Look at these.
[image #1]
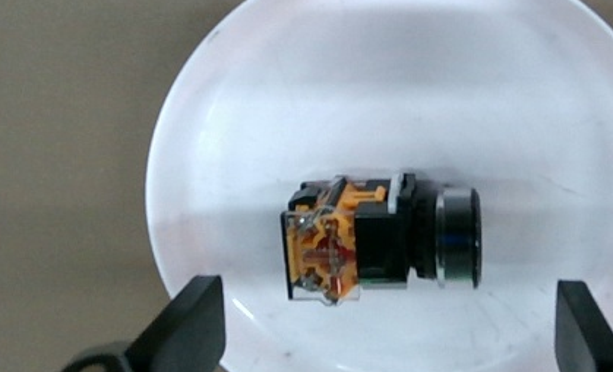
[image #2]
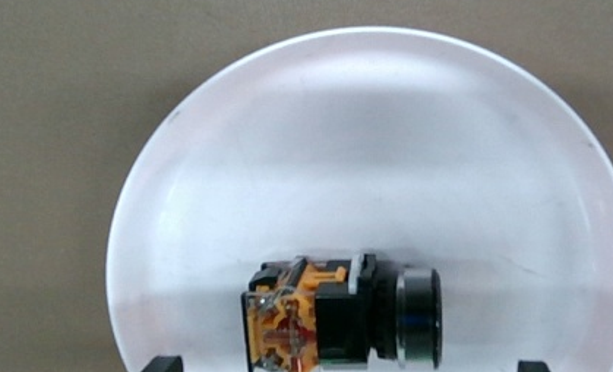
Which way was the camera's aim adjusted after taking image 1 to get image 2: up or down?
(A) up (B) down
A
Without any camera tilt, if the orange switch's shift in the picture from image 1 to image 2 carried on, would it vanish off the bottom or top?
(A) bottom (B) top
A
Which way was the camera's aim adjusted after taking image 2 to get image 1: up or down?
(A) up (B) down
B
